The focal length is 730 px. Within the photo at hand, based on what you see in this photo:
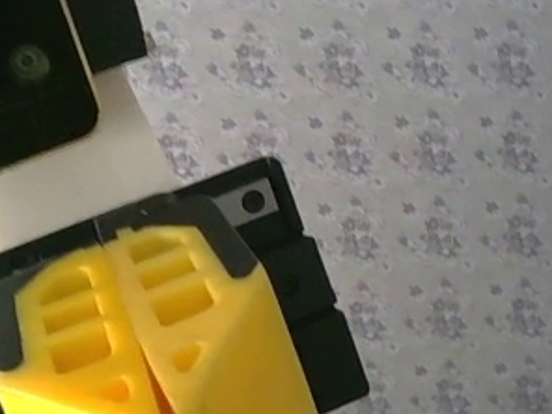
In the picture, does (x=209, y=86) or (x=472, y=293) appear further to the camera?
(x=472, y=293)

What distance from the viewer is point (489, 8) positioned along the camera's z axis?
754 mm

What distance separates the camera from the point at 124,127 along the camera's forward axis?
178 millimetres

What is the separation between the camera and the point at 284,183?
0.635 feet

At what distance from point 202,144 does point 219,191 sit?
547mm

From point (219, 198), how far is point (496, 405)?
69.2 centimetres

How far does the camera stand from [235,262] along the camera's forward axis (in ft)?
0.433

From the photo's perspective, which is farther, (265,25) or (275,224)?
(265,25)

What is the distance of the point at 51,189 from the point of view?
170 millimetres

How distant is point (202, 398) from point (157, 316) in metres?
0.024

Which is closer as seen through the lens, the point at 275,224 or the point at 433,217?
the point at 275,224

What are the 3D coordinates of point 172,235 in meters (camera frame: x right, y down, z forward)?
(-0.021, 0.006, 0.148)

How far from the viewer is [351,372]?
0.187 m

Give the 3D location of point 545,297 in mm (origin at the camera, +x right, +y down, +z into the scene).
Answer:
(285, 97, 790)

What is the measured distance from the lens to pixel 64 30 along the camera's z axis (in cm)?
15.8

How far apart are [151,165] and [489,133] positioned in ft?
2.089

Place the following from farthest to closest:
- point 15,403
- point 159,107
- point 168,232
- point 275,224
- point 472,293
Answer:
point 472,293, point 159,107, point 275,224, point 168,232, point 15,403

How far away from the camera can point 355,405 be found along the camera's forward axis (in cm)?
77.5

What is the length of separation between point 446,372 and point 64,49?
698 mm

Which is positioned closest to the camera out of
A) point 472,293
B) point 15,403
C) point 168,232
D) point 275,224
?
point 15,403

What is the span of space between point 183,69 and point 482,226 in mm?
345

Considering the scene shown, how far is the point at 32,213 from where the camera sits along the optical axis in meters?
0.170

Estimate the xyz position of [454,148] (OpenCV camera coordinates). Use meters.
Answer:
(0.180, -0.059, 0.763)
